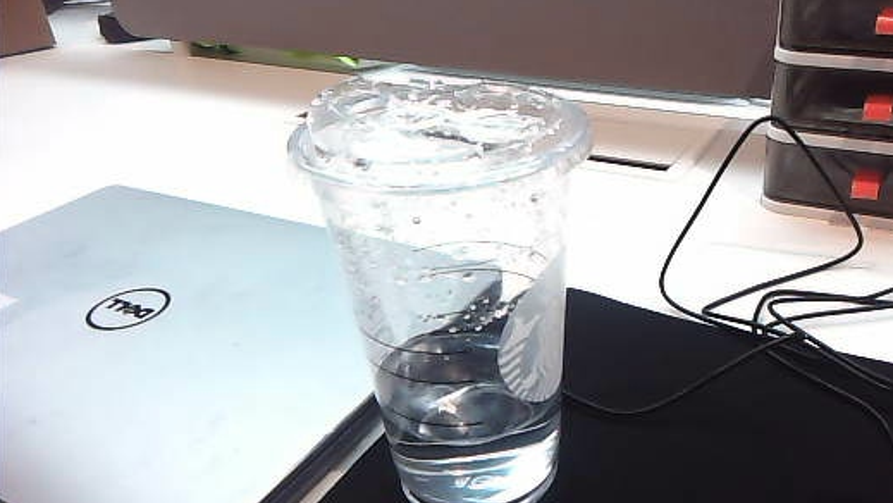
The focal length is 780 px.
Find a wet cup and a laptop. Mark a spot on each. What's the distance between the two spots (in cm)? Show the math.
Wet cup: pixel (439, 181), depth ≈ 21.5 cm
Laptop: pixel (184, 376), depth ≈ 35.3 cm
Offset across the image ≈ 15.3 cm
Depth offset = 35.3 - 21.5 = 13.8 cm
Straight-line distance = √(offset across the image² + depth offset²) = √(15.3² + 13.8²) = 20.6 cm
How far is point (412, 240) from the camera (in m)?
0.226
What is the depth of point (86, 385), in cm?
35.1
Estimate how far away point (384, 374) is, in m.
0.262
